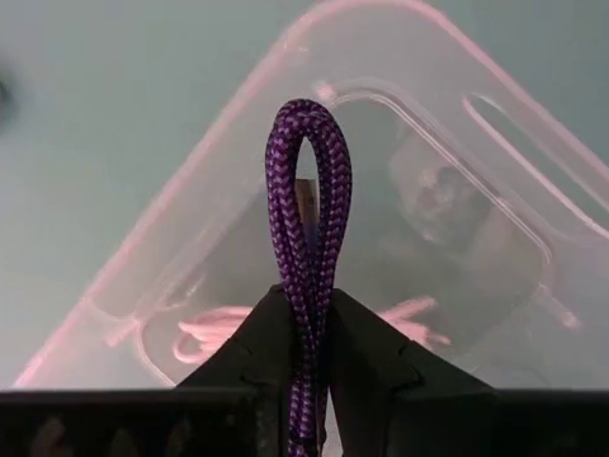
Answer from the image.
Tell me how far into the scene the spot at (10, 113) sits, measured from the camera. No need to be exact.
20 cm
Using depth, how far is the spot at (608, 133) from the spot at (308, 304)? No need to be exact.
14 cm
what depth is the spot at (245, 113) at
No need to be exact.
18 cm
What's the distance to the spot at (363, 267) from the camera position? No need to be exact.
19 cm
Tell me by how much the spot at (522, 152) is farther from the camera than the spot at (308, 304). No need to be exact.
7 cm
